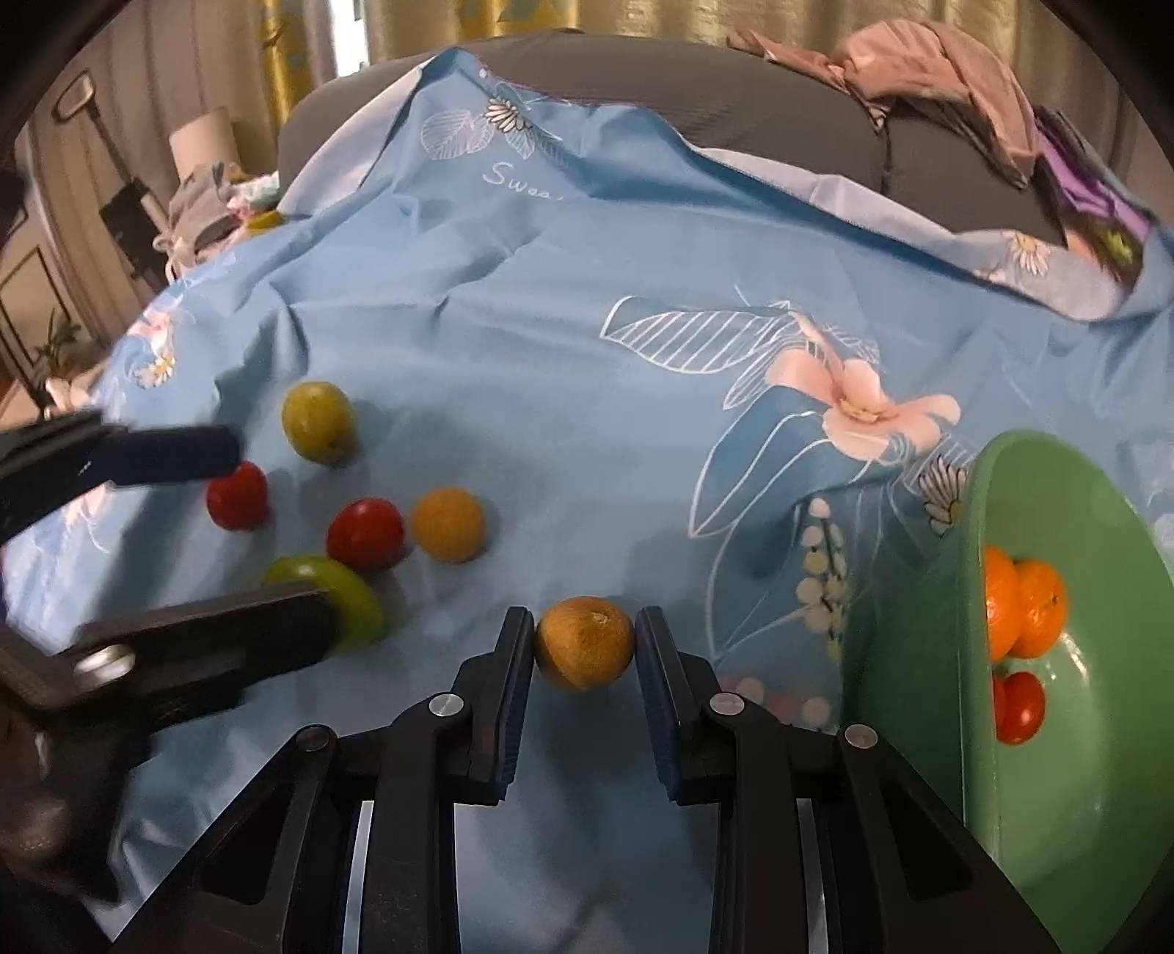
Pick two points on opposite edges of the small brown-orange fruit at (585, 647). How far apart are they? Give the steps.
Actual span ≈ 2.5 cm
Edge pixels: (585, 596), (585, 690)
Span in pixels = 690 - 596 = 94 px
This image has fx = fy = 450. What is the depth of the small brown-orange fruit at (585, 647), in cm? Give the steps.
Distance from the camera = focal length * actual span / span in pixels = 450 * 2.5 / 94 = 12.0 cm
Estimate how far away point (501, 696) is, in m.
0.082
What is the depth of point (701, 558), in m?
0.157
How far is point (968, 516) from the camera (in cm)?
7.8
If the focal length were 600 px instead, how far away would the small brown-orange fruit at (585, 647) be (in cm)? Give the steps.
Distance from the camera = focal length * actual span / span in pixels = 600 * 2.5 / 94 = 16.0 cm
